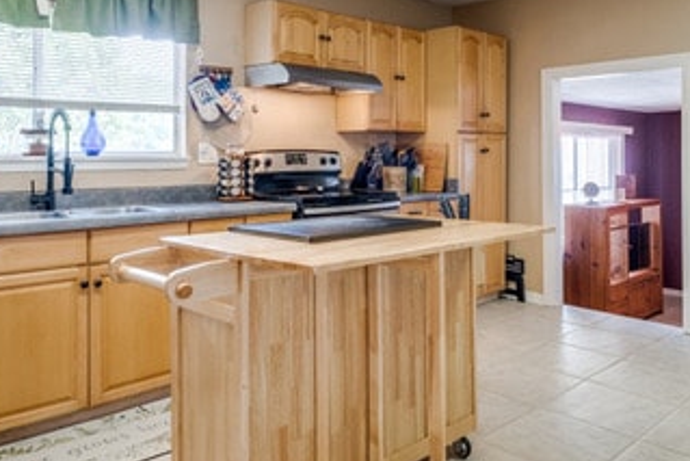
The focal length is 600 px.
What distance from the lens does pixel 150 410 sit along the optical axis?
306cm

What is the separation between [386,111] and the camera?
445 cm

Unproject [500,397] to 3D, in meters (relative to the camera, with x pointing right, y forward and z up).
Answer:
(0.78, 3.05, -0.81)

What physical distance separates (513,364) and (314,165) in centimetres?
177

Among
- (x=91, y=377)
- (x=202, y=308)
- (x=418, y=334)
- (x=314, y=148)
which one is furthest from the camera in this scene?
(x=314, y=148)

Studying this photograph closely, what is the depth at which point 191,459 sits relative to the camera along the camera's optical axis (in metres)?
2.08

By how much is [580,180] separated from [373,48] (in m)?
4.26

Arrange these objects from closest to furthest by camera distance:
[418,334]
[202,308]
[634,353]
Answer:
[202,308] < [418,334] < [634,353]

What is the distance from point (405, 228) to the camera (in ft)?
6.74

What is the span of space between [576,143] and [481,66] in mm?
3220

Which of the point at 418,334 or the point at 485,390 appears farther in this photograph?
the point at 485,390

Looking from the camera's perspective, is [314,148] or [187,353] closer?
[187,353]

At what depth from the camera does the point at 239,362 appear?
1.76 metres

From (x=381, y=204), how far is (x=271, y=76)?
3.48 ft

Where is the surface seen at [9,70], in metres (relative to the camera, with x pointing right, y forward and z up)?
(-1.71, 3.12, 0.84)

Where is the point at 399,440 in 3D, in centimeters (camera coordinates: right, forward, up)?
(20, 223, -73)

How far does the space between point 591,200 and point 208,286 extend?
5876mm

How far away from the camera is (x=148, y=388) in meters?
3.07

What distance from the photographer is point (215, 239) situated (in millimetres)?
1957

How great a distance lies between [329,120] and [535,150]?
5.56 ft

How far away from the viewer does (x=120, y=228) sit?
2.86 metres

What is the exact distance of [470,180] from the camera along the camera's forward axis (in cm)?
465

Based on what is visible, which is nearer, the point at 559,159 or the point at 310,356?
the point at 310,356
